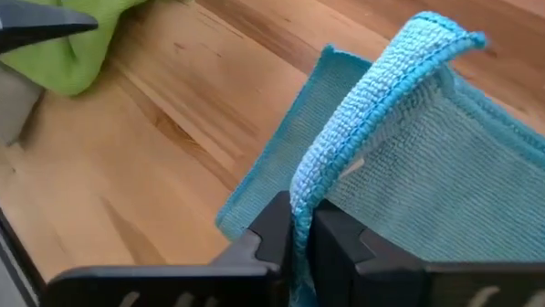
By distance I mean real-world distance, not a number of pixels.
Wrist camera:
Going straight from pixel (225, 201) to pixel (534, 14) covers 0.210 meters.
Pixel (493, 66) appears at a camera distance of 0.157 meters.
The photo places pixel (246, 109) at a depth of 0.216 meters.
Subtracting the depth of pixel (480, 75) from that of pixel (47, 141) gives 0.155 meters.
The straight-line distance between pixel (493, 66) and pixel (47, 141) is 0.395 meters.
